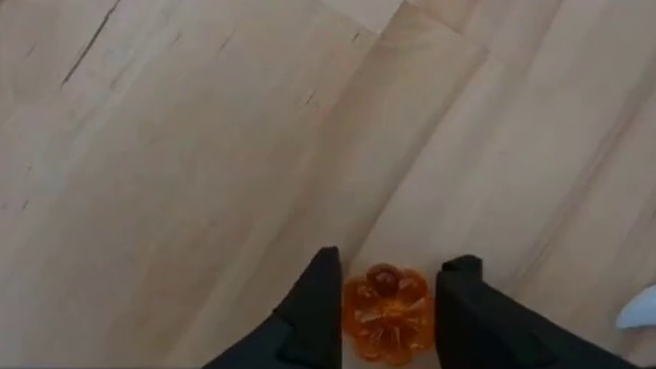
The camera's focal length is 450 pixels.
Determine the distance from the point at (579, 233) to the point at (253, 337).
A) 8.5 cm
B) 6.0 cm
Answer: A) 8.5 cm
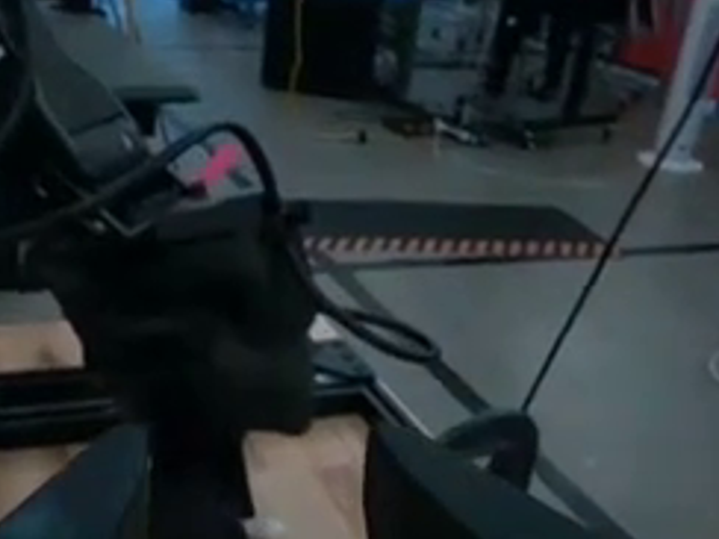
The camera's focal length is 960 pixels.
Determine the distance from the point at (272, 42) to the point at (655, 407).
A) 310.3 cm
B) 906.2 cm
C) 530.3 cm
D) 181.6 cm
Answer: A) 310.3 cm
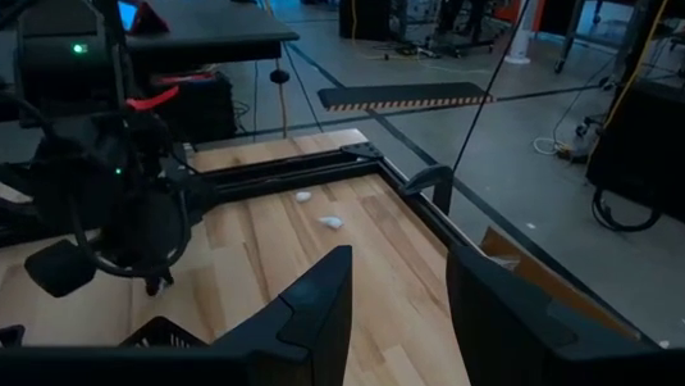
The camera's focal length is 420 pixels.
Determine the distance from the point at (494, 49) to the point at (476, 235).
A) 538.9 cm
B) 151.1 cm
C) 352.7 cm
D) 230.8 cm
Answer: C) 352.7 cm
